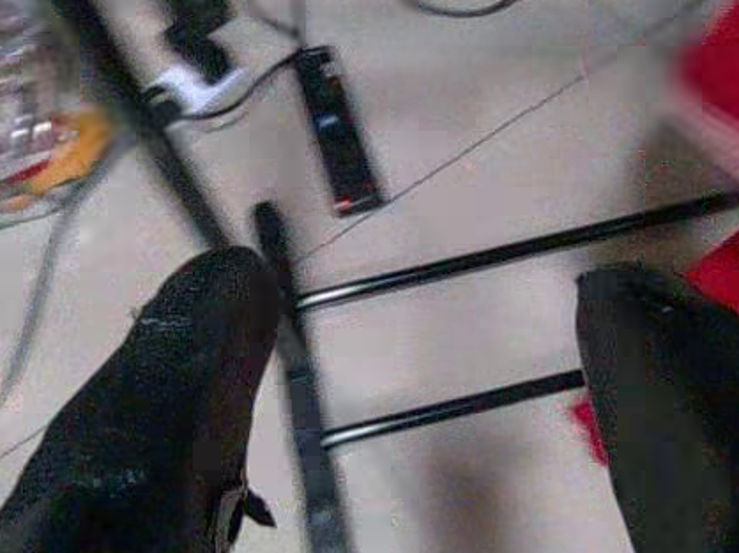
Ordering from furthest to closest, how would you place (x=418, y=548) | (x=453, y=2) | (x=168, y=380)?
(x=453, y=2) → (x=418, y=548) → (x=168, y=380)

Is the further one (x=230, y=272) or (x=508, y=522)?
(x=508, y=522)

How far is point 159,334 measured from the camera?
7.5cm

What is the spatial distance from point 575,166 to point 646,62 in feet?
0.577

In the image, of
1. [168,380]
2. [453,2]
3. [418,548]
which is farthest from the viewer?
[453,2]

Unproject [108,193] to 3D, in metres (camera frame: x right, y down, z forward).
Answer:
(-0.315, -0.100, 0.858)

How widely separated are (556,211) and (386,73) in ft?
0.924

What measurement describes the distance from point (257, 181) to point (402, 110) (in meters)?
0.198

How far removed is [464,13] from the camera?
3.047 feet

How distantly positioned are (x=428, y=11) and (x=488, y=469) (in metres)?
0.588

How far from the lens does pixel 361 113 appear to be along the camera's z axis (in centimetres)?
88.1

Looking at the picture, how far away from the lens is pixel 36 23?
0.748 m

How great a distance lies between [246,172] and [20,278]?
0.287 m

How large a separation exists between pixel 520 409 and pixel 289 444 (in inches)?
9.15

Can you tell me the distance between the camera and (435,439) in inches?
28.08

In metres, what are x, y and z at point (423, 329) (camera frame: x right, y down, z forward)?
(0.056, 0.056, 0.762)

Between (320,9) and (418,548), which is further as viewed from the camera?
(320,9)

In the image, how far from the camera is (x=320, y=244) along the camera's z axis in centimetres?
81.2

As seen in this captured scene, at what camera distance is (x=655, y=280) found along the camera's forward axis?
0.090 m

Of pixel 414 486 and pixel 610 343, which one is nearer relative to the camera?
pixel 610 343

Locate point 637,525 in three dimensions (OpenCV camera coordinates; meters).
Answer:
(0.031, 0.029, 0.085)

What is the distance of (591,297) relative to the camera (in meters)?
0.102

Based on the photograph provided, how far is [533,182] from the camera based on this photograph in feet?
2.693
